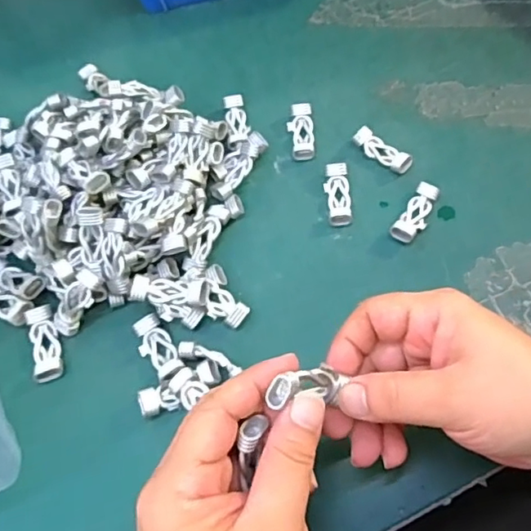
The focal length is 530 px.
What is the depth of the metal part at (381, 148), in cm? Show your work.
Opposite edges: (355, 133), (409, 169)
Real size: about 4.5 cm
Size in pixels = sqrt((409 - 355)^2 + (169 - 133)^2) = 65 px
Depth = focal length * real size / size in pixels = 530 * 4.5 / 65 = 36.7 cm
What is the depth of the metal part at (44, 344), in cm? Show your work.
Opposite edges: (39, 306), (50, 382)
Real size: about 4.5 cm
Size in pixels = sqrt((50 - 39)^2 + (382 - 306)^2) = 77 px
Depth = focal length * real size / size in pixels = 530 * 4.5 / 77 = 31.0 cm
